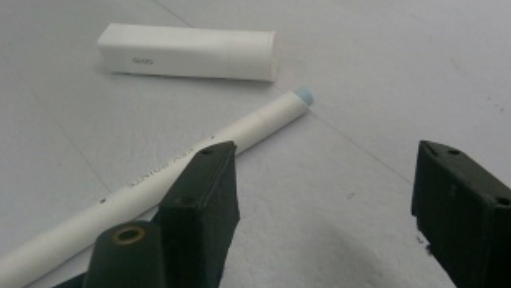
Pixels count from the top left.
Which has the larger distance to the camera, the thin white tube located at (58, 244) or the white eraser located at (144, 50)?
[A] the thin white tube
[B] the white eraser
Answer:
B
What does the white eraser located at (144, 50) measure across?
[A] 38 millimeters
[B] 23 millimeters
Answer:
B
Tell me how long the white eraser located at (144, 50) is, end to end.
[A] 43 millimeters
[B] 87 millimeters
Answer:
B
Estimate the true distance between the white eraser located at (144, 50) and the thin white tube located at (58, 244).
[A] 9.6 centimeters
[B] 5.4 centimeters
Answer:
A
